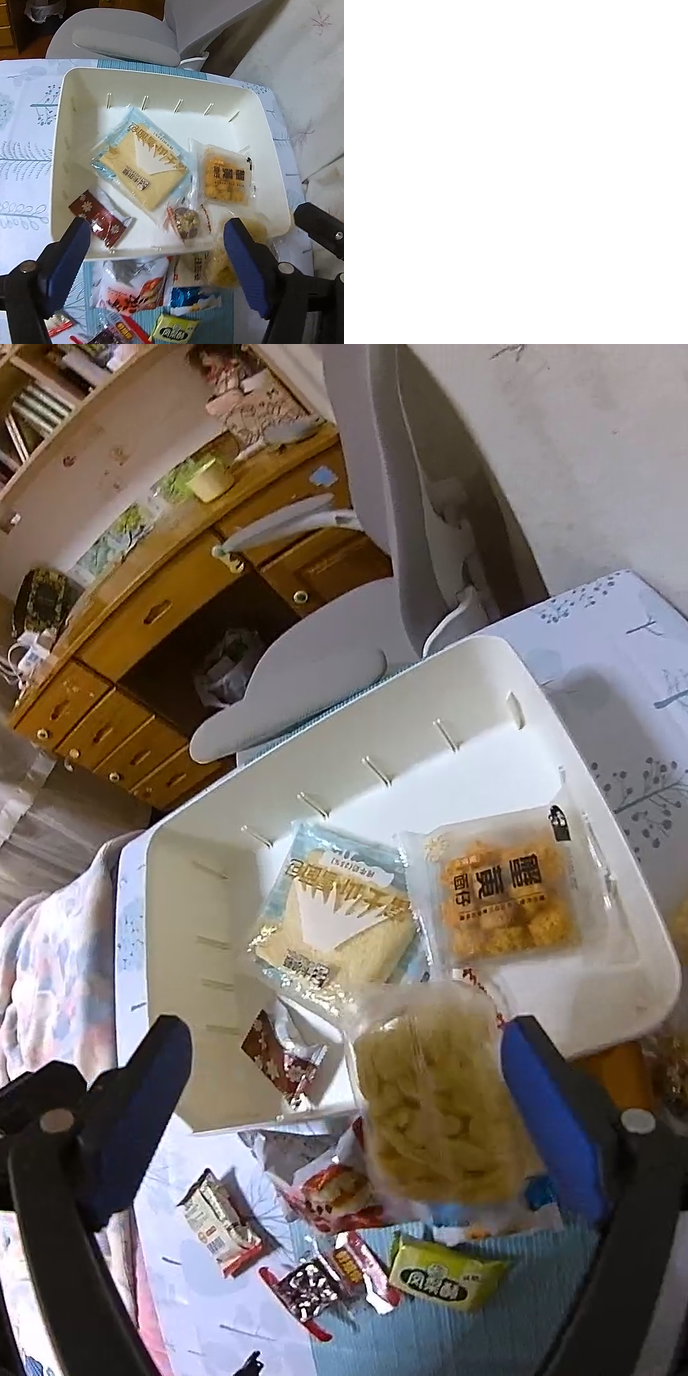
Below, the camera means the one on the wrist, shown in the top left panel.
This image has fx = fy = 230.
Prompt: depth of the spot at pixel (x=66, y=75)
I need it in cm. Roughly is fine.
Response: 26 centimetres.

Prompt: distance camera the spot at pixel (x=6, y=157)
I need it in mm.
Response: 280 millimetres.

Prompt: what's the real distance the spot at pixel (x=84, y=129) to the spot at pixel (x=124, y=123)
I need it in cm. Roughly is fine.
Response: 6 centimetres.

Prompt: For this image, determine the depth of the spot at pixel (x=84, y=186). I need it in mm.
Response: 307 millimetres.

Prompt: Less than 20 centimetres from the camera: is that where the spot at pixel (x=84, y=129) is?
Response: No.

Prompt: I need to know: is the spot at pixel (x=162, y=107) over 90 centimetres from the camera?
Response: No.

